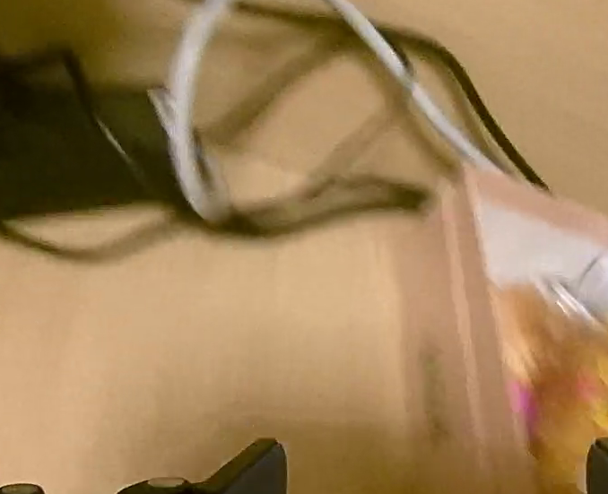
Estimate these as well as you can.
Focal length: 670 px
the black adapter near x=47, y=152 vs the spot at x=206, y=238 farther ... The spot at x=206, y=238
lens-to-spot at x=253, y=42 distance ... 0.280 meters
the spot at x=117, y=479 depth value ... 0.207 meters
the spot at x=273, y=123 camera depth ... 0.307 meters
the spot at x=583, y=277 z-depth ... 0.291 meters
the spot at x=153, y=300 distance from viewpoint ... 0.263 meters
